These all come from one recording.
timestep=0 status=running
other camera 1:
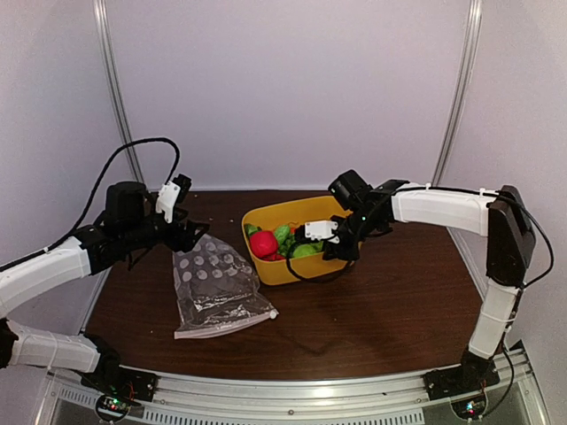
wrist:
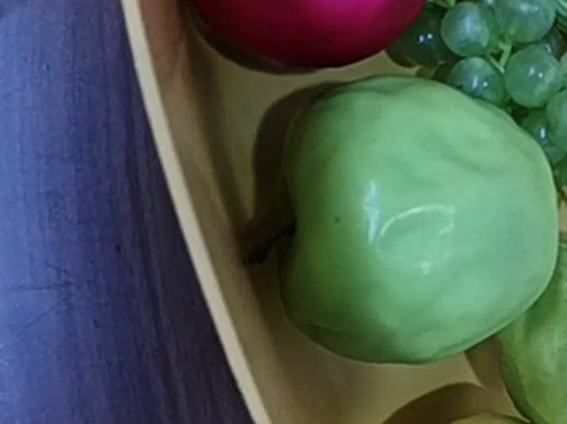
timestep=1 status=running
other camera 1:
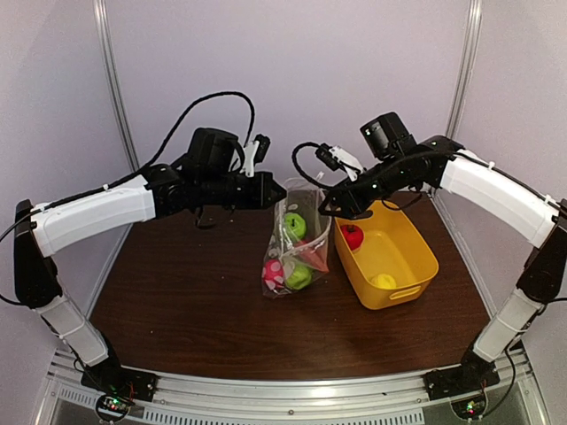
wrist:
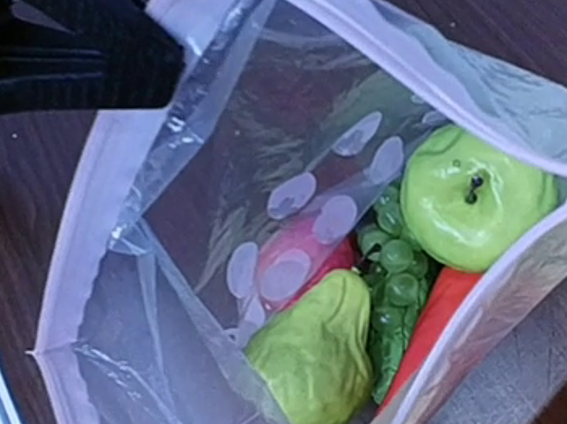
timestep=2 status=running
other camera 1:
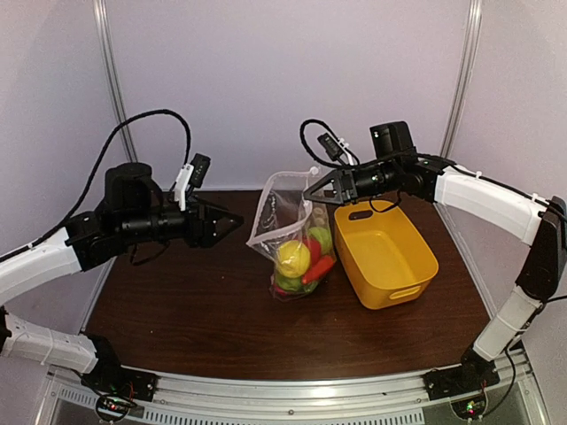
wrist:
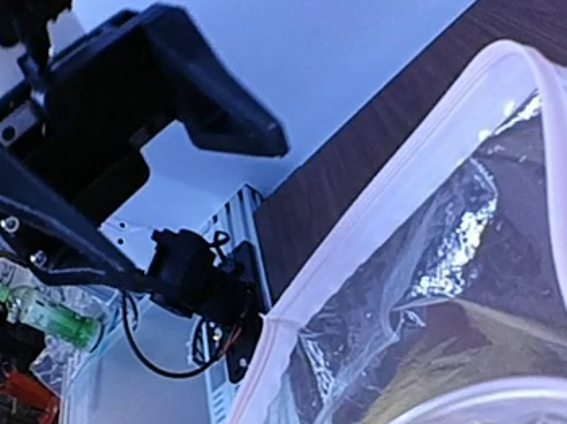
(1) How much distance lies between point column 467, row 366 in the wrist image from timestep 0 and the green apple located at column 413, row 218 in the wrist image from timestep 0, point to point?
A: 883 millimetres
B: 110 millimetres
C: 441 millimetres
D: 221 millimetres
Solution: B
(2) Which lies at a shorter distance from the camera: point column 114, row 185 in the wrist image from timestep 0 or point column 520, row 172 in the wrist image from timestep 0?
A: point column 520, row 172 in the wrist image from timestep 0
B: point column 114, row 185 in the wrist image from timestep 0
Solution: A
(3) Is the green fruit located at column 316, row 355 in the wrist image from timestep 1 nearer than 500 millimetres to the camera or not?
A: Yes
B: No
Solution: A
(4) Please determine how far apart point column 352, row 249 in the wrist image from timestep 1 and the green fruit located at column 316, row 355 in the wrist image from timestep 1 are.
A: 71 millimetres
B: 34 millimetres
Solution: A
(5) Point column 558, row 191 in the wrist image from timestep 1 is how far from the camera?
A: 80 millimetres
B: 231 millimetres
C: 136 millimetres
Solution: B
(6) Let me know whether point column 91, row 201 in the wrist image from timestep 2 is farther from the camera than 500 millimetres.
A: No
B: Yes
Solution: A
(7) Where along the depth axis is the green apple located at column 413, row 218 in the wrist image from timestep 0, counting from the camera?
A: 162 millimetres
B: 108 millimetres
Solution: B
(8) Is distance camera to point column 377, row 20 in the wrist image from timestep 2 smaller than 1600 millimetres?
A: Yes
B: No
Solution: A
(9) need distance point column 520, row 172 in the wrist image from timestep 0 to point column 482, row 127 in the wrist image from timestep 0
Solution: 13 millimetres
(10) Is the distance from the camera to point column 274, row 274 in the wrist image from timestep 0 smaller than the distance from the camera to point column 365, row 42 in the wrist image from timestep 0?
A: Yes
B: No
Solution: B
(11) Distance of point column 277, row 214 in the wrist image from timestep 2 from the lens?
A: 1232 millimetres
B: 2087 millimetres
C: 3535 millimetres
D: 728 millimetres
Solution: D
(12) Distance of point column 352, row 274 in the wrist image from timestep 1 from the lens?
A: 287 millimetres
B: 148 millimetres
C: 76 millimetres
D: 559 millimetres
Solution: A
